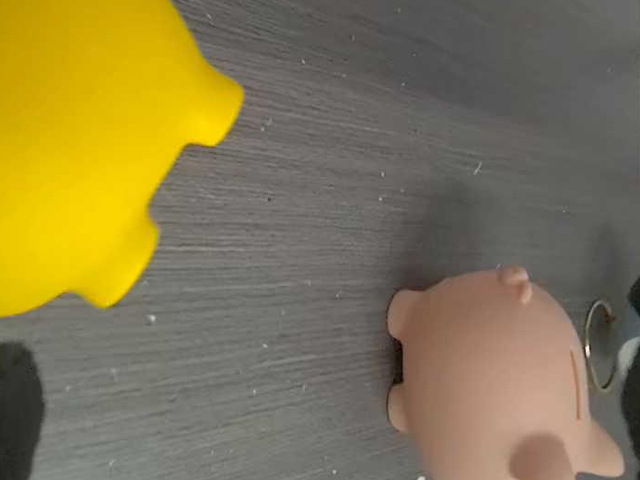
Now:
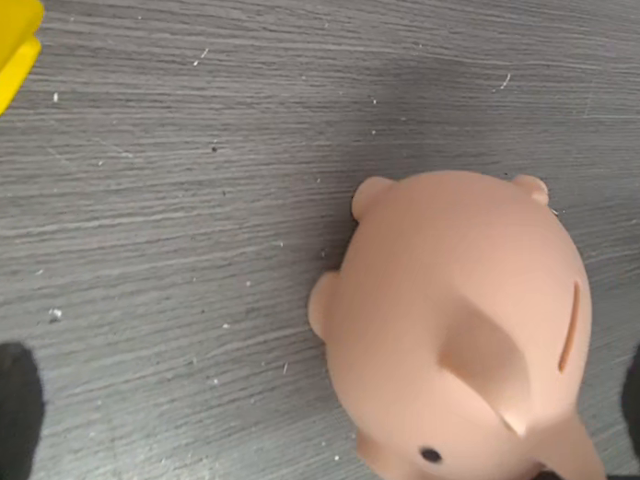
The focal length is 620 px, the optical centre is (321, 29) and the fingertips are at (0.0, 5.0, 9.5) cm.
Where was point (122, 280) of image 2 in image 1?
[198, 297]
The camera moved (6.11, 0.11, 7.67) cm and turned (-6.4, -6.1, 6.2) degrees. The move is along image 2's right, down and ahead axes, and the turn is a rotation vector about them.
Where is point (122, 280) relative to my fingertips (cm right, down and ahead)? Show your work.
Same point in image 1: (198, 297)
Lens distortion: small
Corrected for the turn = (198, 297) rotated by (6.4, 6.1, -6.2) degrees = (293, 223)
Disparity in x = 293 − 122 = 171 px
Pixels from centre = 293 − 321 = -28 px
Depth = (focal length × move right − pixels from centre × move ahead) ÷ disparity = (620 × 6.11 − (-28) × 7.67) ÷ 171 = (3788.2 − (-214.76)) ÷ 171 = 4002.96 ÷ 171 = 23.4 cm
Right of the camera ≈ -7.5 cm
Down from the camera ≈ 8.9 cm
From the fingertips = (right, down, depth) − fingertips = (-7.5, 8.9, 23.4) − (0.0, 5.0, 9.5) = (-7.5, 3.9, 13.9) cm
Between the fingers? no
